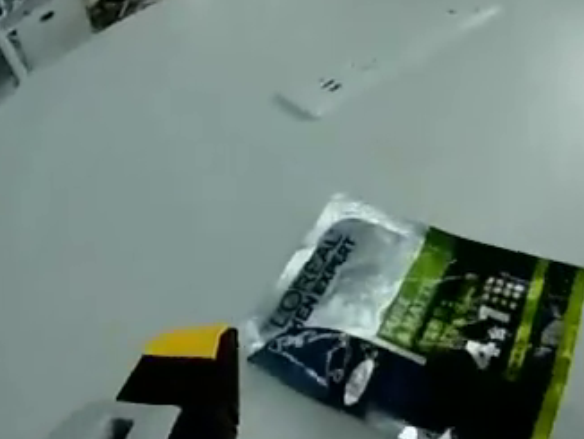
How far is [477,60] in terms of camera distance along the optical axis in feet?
0.997

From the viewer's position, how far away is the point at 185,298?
0.737 feet

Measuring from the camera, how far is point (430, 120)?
0.265m

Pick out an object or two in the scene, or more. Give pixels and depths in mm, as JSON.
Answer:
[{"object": "bench", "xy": [547, 129], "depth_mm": 229}, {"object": "green sachet", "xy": [421, 332], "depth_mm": 172}]

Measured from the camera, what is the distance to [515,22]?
33.7 centimetres

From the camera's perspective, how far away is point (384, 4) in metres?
0.423

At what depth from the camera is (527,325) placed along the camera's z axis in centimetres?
15.7

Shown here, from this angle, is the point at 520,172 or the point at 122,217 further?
the point at 122,217

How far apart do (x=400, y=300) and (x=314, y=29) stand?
1.136 feet

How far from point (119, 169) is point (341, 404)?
0.886 ft

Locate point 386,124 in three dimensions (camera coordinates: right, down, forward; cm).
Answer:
(7.0, -7.2, 27.4)

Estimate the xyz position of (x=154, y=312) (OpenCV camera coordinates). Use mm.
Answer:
(-89, 60, 224)

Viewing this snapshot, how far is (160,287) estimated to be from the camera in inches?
9.21

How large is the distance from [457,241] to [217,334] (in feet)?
0.471

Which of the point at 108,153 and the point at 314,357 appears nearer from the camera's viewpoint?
the point at 314,357

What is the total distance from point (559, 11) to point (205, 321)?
0.517 meters

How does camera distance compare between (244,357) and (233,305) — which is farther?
(233,305)

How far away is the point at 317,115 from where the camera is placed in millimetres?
300
